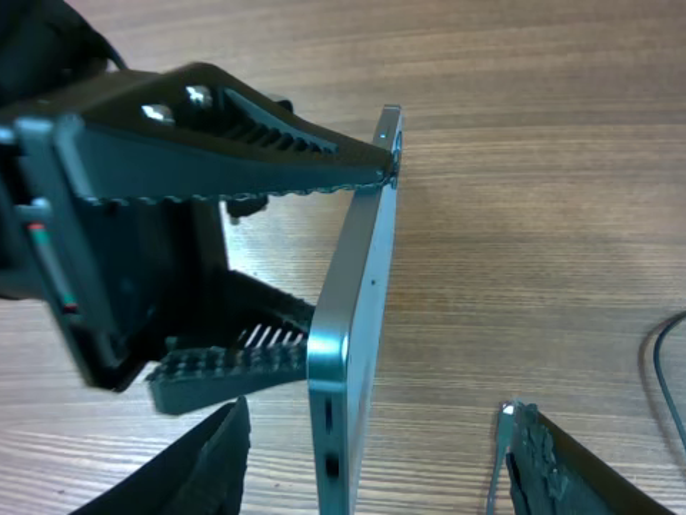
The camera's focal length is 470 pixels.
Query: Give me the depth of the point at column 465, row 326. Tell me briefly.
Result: Roughly 375 mm from the viewpoint.
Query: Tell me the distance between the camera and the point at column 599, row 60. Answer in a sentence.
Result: That's 383 mm.
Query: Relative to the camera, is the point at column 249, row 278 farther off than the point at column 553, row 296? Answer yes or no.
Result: No.
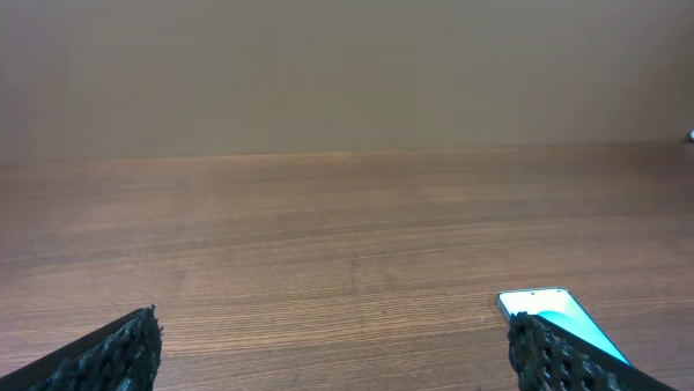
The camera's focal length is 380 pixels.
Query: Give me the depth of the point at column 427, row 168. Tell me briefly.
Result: Roughly 590 mm from the viewpoint.
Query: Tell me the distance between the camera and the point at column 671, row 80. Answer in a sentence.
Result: That's 671 mm.
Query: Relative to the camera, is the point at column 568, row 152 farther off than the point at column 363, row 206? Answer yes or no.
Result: Yes.
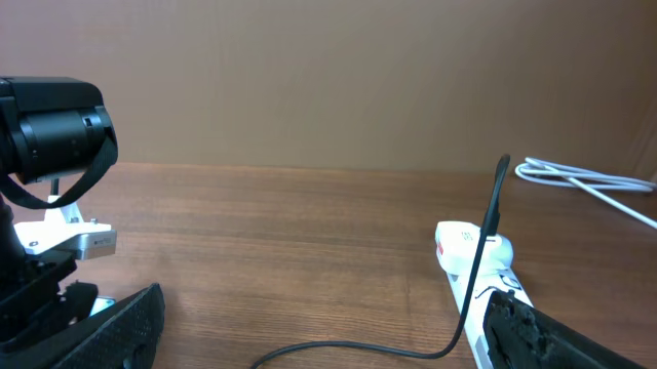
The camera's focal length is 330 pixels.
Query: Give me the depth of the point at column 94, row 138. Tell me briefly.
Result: Roughly 237 mm from the viewpoint.
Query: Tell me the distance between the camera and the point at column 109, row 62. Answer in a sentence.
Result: That's 583 mm.
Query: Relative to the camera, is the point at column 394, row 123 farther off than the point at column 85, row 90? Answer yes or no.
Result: Yes.
